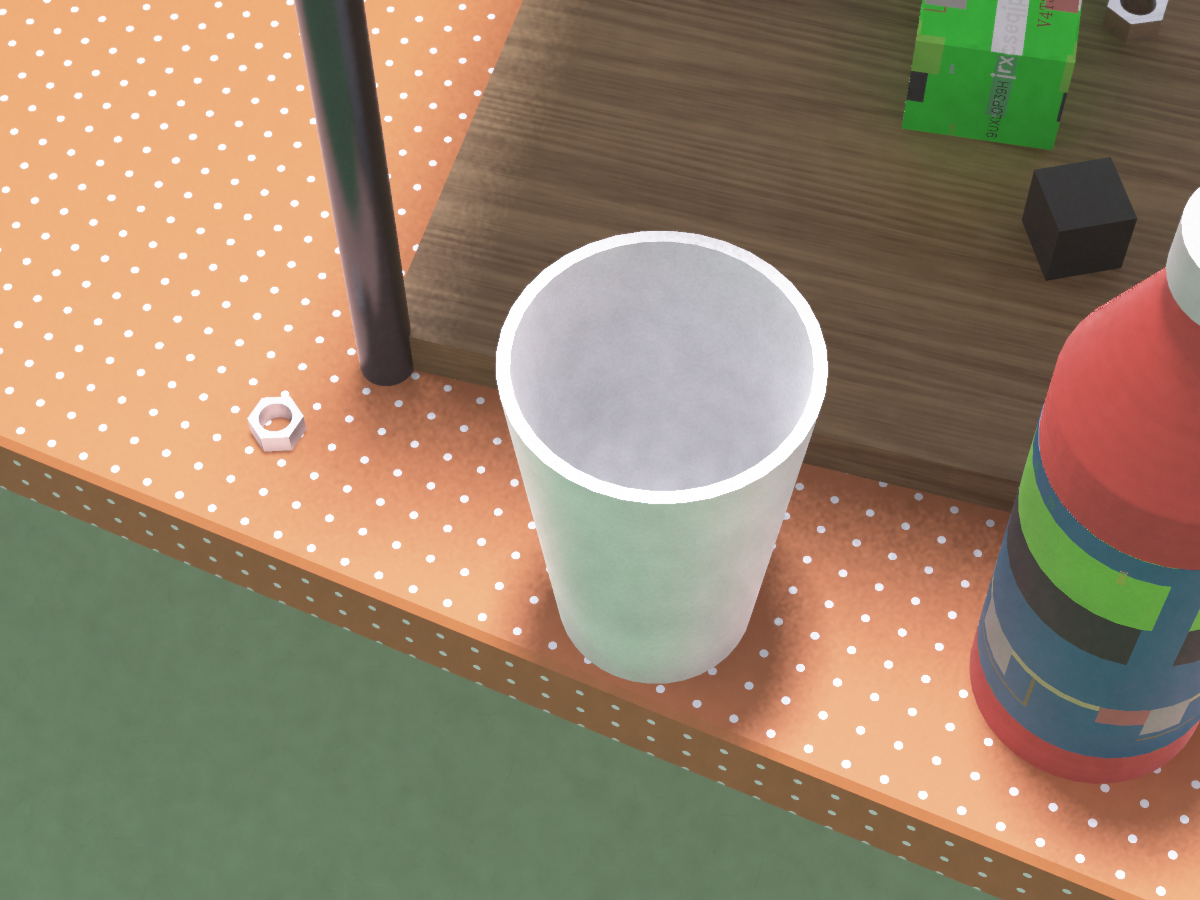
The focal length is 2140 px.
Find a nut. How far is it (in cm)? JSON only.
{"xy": [275, 411], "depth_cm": 57.2}
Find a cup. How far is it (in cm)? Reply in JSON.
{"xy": [659, 412], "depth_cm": 52.1}
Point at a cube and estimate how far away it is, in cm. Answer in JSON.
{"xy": [1078, 218], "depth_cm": 56.2}
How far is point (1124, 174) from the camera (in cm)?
59.8
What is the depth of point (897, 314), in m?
0.573
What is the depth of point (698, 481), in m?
0.538
